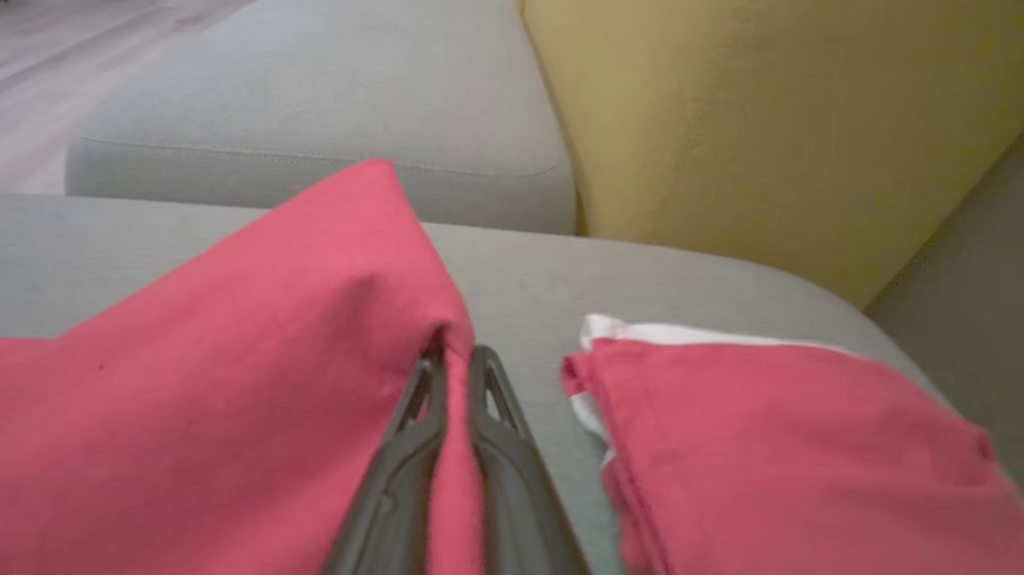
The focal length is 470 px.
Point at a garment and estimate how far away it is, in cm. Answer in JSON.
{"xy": [191, 498], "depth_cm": 11.7}
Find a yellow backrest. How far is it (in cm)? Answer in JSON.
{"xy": [799, 85], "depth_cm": 34.0}
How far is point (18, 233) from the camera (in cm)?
26.3
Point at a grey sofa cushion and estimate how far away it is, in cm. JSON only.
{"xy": [372, 64], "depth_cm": 58.3}
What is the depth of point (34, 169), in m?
1.031
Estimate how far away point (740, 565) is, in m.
0.131
